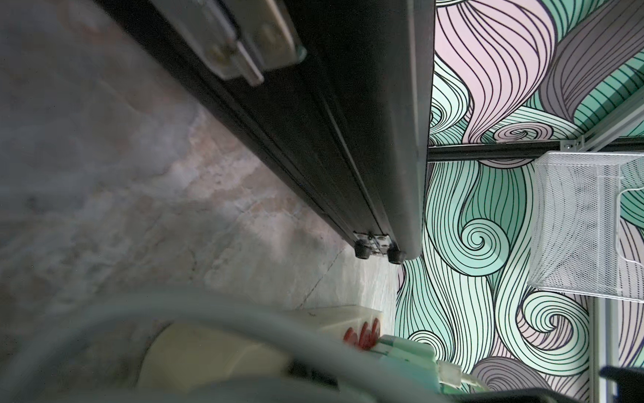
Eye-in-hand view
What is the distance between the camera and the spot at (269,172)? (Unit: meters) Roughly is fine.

0.12m

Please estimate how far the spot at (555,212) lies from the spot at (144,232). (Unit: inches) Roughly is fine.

28in

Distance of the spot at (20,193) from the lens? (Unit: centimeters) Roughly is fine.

5cm

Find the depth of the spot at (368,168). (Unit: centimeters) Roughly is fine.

9cm

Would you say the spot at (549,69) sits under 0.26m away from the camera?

No

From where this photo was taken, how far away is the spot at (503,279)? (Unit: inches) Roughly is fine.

24in

